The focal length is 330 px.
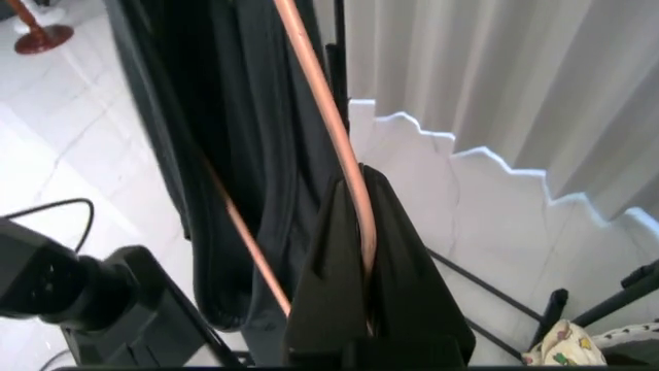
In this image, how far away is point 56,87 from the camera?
6.889ft

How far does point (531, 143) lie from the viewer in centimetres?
125.1

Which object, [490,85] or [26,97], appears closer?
[490,85]

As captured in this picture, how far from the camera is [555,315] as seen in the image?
1.007 meters

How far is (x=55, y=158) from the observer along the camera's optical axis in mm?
1715

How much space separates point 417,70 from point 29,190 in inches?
75.23

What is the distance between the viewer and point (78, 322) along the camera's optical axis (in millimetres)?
404

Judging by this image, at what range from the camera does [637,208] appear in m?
1.167

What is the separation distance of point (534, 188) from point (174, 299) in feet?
4.487

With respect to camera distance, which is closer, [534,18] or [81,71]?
[534,18]

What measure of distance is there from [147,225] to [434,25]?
4.535 ft

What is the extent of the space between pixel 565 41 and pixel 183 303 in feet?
3.896

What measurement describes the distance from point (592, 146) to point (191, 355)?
50.54 inches

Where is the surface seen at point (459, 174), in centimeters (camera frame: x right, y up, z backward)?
(56.4, 4.6, -140.5)

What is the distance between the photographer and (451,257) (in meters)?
1.194

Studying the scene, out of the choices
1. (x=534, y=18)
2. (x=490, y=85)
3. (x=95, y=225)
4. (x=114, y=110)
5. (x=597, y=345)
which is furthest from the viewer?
(x=114, y=110)

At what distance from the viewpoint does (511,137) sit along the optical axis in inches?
51.52

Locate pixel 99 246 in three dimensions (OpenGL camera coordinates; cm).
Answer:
(-93.5, -25.2, -135.3)

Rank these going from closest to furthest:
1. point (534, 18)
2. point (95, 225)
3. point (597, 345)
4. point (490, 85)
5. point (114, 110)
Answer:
point (597, 345) → point (534, 18) → point (490, 85) → point (95, 225) → point (114, 110)

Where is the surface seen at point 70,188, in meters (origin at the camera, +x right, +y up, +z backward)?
(-1.226, -0.012, -1.573)

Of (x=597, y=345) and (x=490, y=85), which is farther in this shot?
(x=490, y=85)

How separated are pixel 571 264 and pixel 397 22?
1079 mm

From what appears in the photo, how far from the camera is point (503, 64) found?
3.724ft
